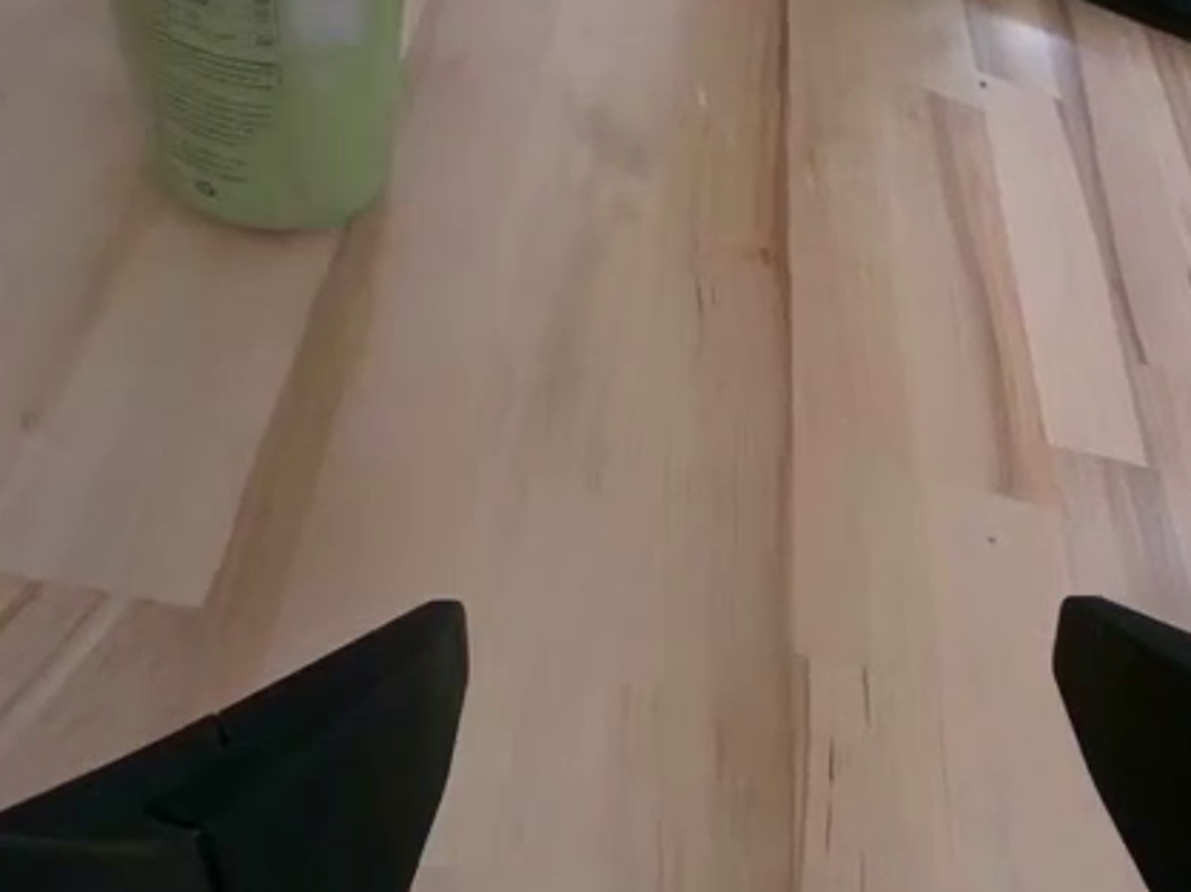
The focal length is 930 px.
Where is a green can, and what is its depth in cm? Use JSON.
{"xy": [257, 29], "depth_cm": 20.6}
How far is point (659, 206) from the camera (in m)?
0.307
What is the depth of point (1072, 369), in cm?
33.4
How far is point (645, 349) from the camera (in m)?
0.274
